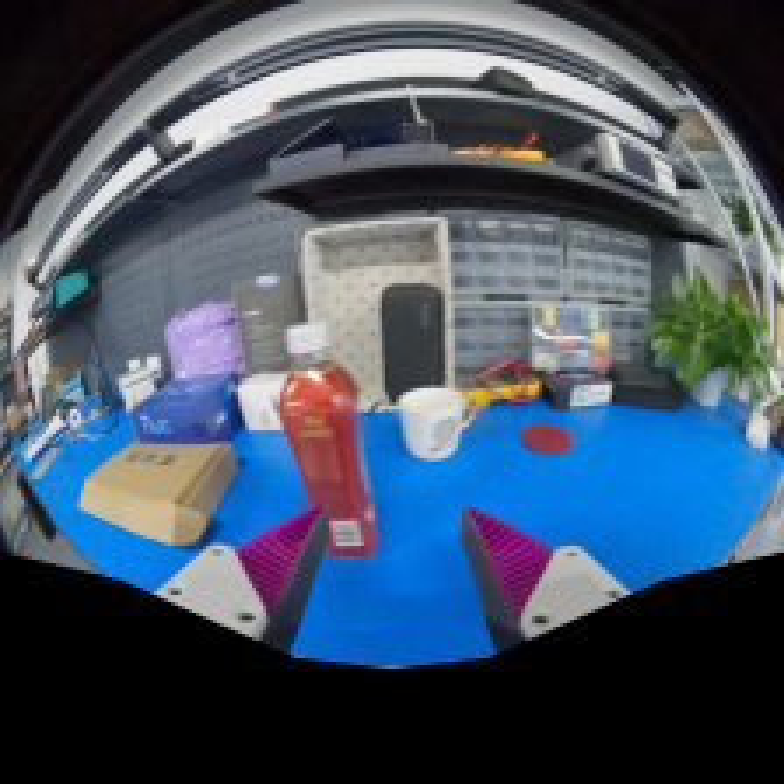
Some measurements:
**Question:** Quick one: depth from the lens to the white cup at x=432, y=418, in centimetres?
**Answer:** The depth is 37.8 cm.

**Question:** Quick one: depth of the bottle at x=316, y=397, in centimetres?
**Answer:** The depth is 19.6 cm.

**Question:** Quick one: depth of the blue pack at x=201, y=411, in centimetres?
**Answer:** The depth is 41.9 cm.

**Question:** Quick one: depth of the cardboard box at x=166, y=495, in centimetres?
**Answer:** The depth is 25.2 cm.

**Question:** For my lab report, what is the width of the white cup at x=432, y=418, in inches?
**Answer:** I'd put it at 3.3 in.

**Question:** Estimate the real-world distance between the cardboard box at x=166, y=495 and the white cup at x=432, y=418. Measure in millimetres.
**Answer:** roughly 336 mm

